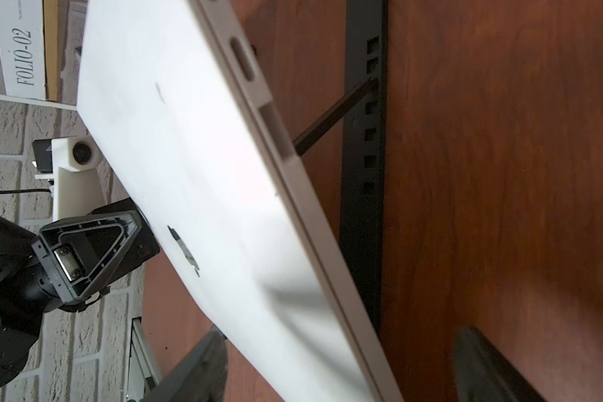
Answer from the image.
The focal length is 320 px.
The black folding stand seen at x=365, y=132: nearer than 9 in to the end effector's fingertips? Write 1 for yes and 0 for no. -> 1
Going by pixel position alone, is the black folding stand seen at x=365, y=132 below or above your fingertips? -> above
